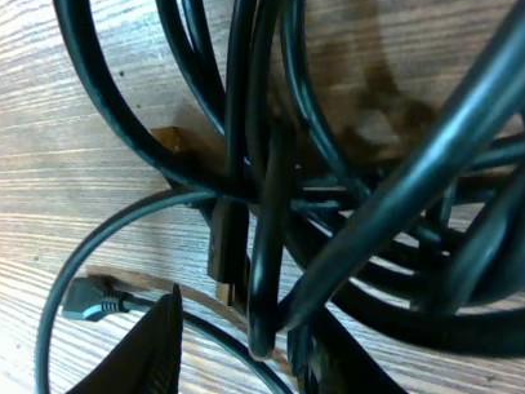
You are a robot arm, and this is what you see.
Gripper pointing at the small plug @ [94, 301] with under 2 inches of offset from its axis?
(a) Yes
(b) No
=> (b) No
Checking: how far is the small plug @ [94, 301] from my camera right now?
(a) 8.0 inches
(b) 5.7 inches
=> (a) 8.0 inches
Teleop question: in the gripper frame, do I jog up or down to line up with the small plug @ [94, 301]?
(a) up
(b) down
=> (b) down
